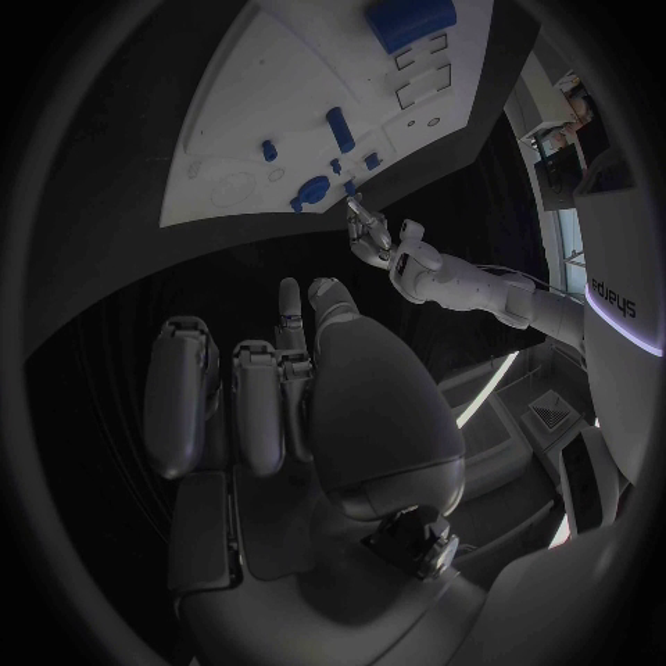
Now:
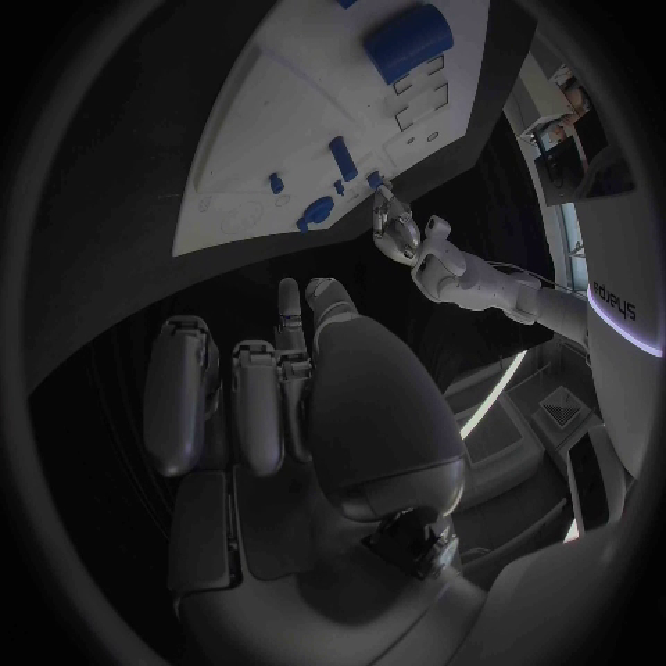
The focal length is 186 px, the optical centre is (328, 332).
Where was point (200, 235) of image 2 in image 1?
[189, 205]
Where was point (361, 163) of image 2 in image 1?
[359, 141]
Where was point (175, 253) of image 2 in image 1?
[163, 223]
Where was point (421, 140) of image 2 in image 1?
[421, 125]
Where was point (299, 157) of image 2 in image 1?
[294, 125]
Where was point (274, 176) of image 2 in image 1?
[267, 143]
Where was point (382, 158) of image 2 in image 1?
[381, 140]
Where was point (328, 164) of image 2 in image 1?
[324, 137]
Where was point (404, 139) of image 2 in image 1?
[404, 121]
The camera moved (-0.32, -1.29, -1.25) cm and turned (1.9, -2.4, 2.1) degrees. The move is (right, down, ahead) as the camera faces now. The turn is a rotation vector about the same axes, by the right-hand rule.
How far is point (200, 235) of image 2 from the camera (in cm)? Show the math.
In image 1: (189, 205)
Lens distortion: too large to triangulate
Depth by eye: about 19.2 cm
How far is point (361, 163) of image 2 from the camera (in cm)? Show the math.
In image 1: (359, 141)
Lens distortion: too large to triangulate
Depth by eye: about 23.3 cm
